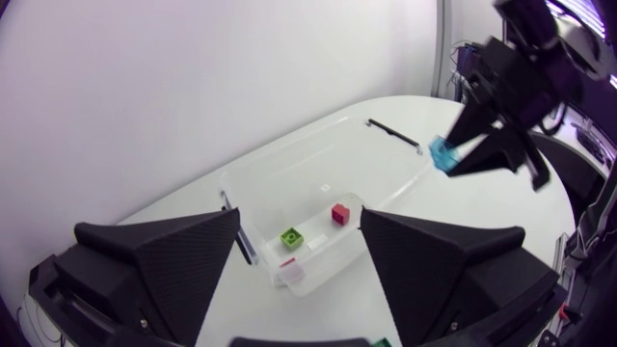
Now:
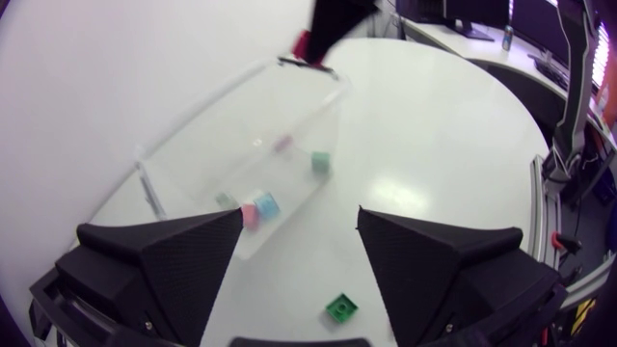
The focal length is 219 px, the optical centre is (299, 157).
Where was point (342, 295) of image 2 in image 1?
[384, 339]
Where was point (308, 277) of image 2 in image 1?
[354, 320]
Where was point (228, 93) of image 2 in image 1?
[315, 141]
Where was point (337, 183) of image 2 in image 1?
hidden
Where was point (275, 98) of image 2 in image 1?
[352, 152]
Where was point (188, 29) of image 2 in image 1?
[269, 58]
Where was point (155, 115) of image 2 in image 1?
[222, 134]
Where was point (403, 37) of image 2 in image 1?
[460, 96]
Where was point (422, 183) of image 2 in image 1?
hidden
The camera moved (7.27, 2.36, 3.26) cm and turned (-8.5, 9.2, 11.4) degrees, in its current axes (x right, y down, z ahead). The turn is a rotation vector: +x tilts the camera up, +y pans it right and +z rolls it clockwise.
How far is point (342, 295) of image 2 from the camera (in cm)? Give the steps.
Match in image 1: (384, 339)
Lens distortion: too large to triangulate
Depth: about 23.7 cm
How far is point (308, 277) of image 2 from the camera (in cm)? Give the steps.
Match in image 1: (354, 320)
Lens distortion: too large to triangulate
Depth: about 27.8 cm
